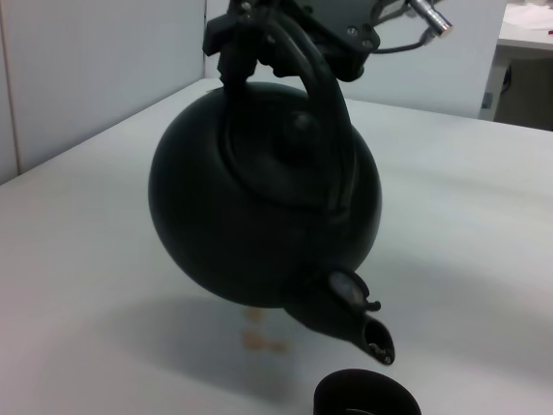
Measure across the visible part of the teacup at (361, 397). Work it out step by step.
Actual size ≈ 5.0 cm
Endpoints: (313, 397), (413, 397)
Size in pixels = 413 − 313 = 100 px
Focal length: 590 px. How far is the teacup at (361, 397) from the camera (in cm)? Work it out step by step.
Depth = focal length × actual size / size in pixels = 590 × 5.0 / 100 = 29.5 cm
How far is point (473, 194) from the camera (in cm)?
57.2
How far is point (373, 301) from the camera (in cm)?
41.1
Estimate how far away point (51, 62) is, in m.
0.58
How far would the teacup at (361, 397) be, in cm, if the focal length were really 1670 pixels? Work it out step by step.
Depth = focal length × actual size / size in pixels = 1670 × 5.0 / 100 = 83.5 cm
